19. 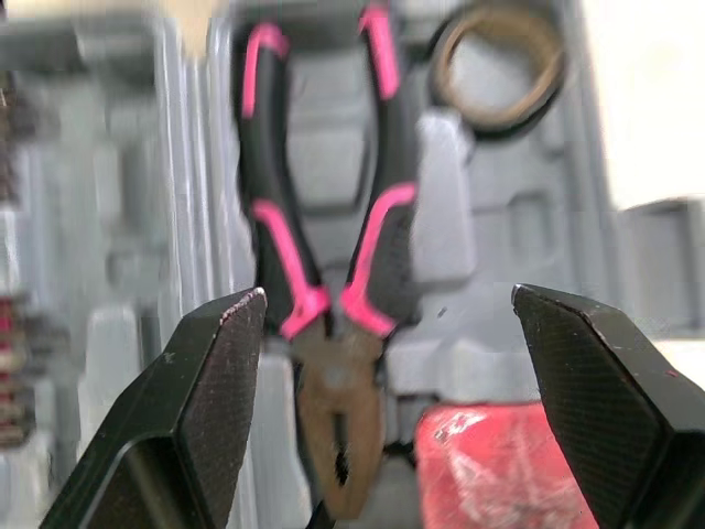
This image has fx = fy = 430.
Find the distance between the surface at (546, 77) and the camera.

13.9 centimetres

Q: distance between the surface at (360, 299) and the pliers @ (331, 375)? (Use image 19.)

2.6 centimetres

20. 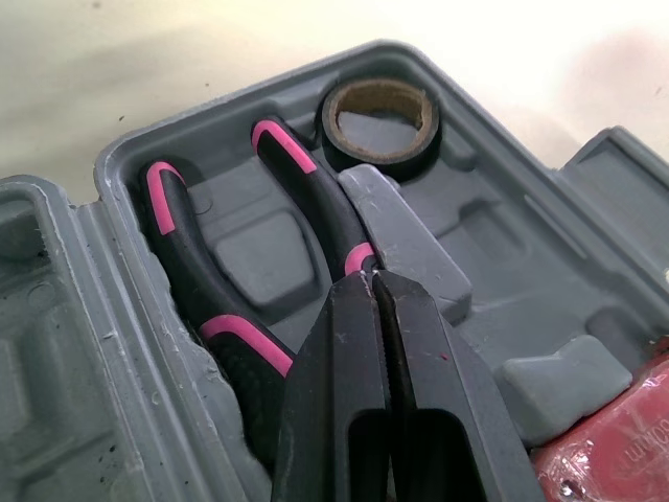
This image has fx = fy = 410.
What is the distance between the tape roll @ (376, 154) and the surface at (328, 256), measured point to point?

4.0 centimetres

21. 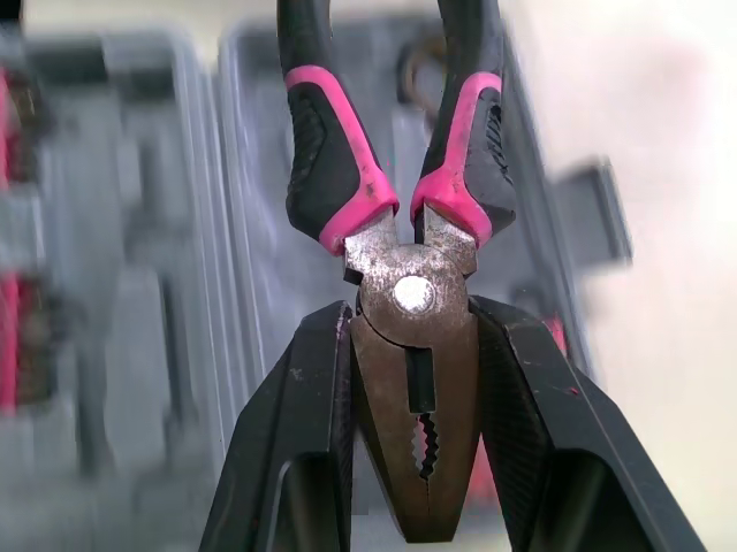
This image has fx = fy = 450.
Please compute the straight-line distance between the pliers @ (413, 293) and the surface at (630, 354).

13.8 centimetres

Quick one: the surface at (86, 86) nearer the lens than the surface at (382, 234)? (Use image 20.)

no

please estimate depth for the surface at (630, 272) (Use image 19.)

12.6 centimetres

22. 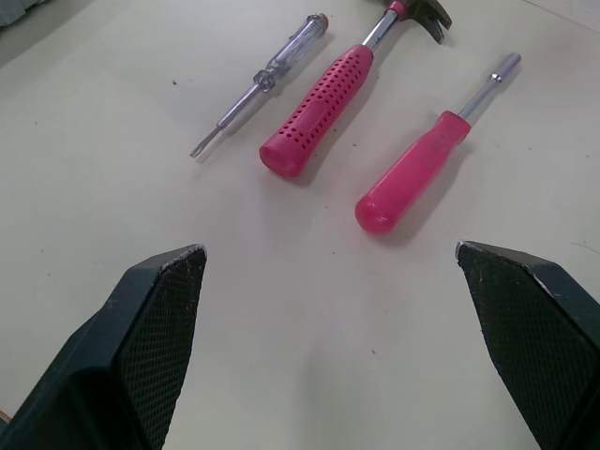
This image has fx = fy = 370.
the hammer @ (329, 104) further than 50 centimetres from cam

no

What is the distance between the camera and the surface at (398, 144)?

20.0 centimetres

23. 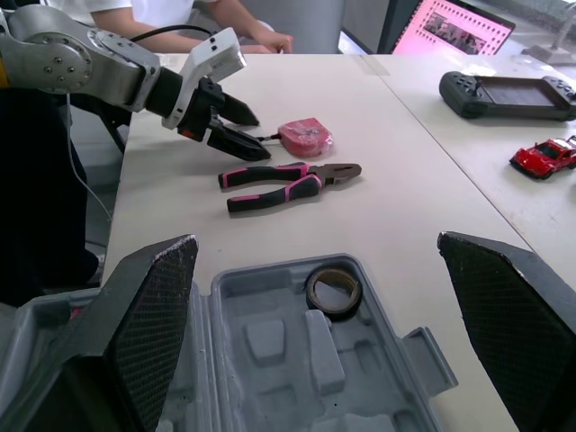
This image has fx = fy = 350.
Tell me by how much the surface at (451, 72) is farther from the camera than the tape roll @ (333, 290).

26.1 centimetres

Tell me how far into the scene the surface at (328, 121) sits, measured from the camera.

48.3 centimetres

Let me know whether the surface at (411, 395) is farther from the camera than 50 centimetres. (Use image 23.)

no

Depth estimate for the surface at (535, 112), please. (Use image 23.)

50.7 centimetres

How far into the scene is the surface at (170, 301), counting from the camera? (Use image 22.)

7.4 centimetres

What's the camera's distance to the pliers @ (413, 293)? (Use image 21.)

8.6 centimetres

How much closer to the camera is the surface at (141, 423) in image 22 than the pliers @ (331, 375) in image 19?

7.3 centimetres

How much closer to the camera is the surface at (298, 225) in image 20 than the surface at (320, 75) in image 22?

8.8 centimetres

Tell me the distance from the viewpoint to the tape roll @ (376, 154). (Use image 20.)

13.6 centimetres

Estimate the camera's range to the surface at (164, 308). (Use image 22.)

7.1 centimetres

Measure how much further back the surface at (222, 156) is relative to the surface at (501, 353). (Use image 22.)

10.7 centimetres

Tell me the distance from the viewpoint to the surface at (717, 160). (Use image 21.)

20.3 centimetres

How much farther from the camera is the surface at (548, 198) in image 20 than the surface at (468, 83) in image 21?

2.4 centimetres

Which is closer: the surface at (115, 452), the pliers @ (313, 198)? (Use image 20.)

the surface at (115, 452)

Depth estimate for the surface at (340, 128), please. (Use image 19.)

14.6 centimetres

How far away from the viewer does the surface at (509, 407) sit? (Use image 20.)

9.9 centimetres

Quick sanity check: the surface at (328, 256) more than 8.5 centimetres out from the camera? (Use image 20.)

yes

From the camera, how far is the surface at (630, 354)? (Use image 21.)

18.1 centimetres

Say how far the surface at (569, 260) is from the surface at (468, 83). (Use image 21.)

9.6 centimetres

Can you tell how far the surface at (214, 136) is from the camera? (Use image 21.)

17.1 centimetres

